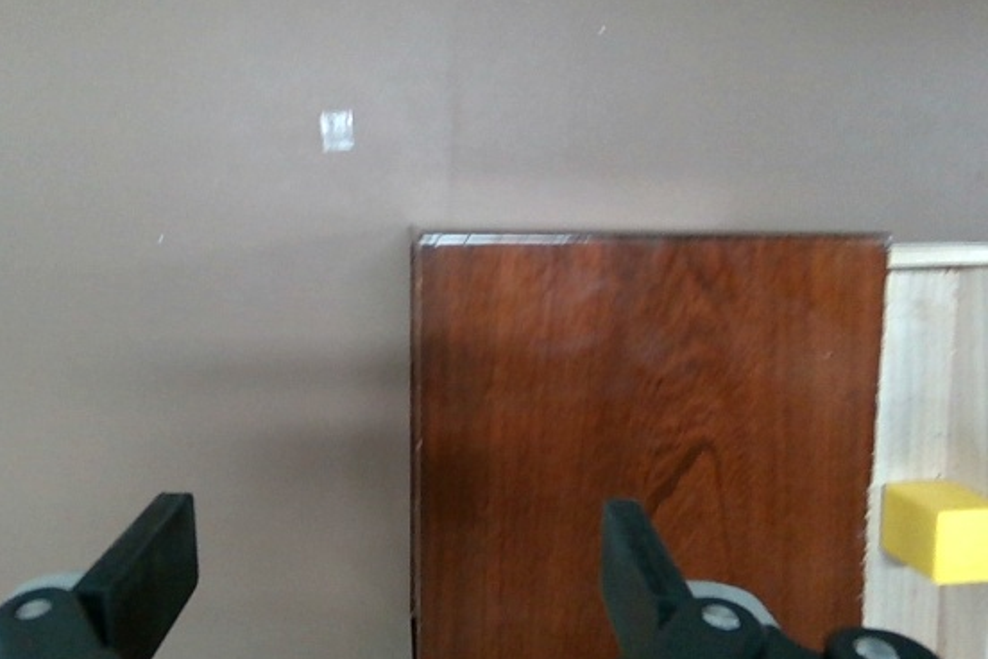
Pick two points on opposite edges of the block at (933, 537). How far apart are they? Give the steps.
Actual size ≈ 6.9 cm
Edge pixels: (933, 480), (933, 582)
Size in pixels = 582 - 480 = 102 px
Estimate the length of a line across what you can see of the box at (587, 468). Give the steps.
Actual size ≈ 25.8 cm
Edge pixels: (412, 468), (872, 468)
Size in pixels = 872 - 412 = 460 px
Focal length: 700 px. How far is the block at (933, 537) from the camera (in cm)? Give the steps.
Depth = focal length · actual size / size in pixels = 700 · 6.9 / 102 = 47.4 cm
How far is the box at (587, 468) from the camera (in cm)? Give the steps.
Depth = focal length · actual size / size in pixels = 700 · 25.8 / 460 = 39.3 cm
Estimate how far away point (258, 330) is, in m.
0.573
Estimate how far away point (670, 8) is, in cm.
56.3
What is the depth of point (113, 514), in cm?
58.2
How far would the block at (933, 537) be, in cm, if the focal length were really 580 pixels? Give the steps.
Depth = focal length · actual size / size in pixels = 580 · 6.9 / 102 = 39.2 cm
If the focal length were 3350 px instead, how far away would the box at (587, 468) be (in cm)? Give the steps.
Depth = focal length · actual size / size in pixels = 3350 · 25.8 / 460 = 187.9 cm
